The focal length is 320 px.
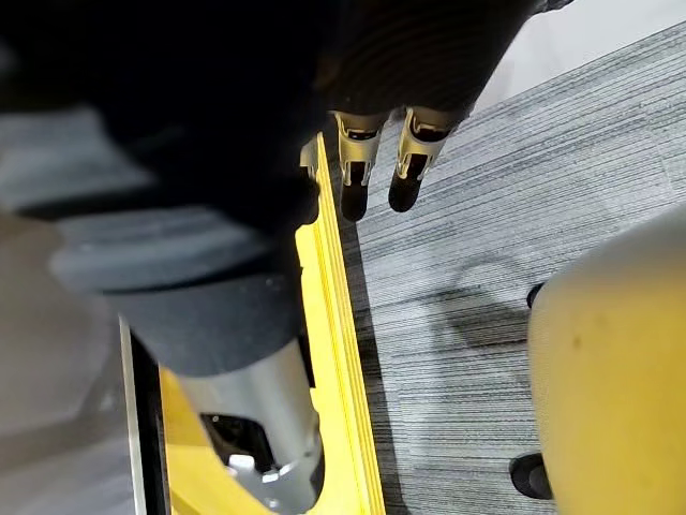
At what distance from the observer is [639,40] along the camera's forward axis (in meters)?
0.42

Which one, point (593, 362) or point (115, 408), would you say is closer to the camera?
point (593, 362)

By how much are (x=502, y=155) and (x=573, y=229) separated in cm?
15.1

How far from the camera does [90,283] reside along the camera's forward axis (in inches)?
1.77

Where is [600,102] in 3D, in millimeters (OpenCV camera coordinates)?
(369, -230, 444)

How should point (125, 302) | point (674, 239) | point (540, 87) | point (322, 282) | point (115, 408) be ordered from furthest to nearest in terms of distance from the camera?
point (115, 408)
point (540, 87)
point (322, 282)
point (674, 239)
point (125, 302)

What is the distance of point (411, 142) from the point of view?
0.12m

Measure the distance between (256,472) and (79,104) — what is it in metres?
0.07

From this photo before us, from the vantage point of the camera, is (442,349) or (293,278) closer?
(293,278)

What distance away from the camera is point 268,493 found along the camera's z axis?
0.217 feet

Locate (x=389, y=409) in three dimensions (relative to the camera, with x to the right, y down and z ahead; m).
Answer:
(0.102, 0.256, 0.593)

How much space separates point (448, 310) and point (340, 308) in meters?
0.26

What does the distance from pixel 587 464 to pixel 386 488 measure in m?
0.55

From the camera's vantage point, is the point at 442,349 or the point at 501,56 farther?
the point at 442,349

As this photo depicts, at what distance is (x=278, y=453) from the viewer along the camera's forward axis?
62 millimetres

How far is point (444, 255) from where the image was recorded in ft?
1.80

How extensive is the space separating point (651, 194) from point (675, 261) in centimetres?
41.9

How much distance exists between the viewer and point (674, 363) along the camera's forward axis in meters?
0.11

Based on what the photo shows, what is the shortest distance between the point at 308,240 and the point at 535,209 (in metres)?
0.35

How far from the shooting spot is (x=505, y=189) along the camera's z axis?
502 mm

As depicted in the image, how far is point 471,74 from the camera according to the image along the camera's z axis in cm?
6.9

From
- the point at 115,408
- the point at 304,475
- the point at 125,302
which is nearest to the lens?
the point at 125,302

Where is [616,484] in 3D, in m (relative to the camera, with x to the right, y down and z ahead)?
(0.112, 0.085, 0.125)
